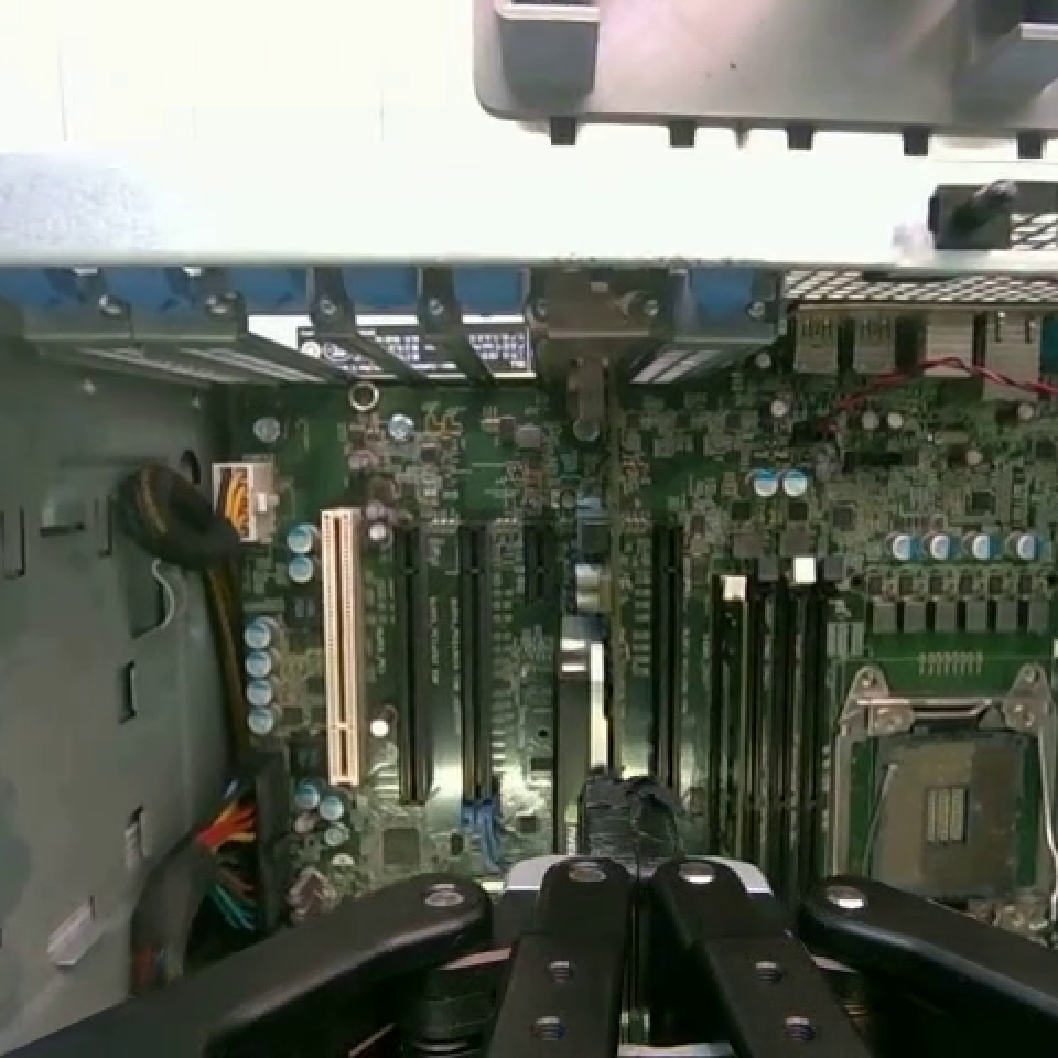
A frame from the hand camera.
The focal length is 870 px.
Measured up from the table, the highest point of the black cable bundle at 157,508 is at 7.1 cm.
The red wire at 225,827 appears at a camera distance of 24.5 cm.
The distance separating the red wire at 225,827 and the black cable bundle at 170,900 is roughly 2.7 cm.
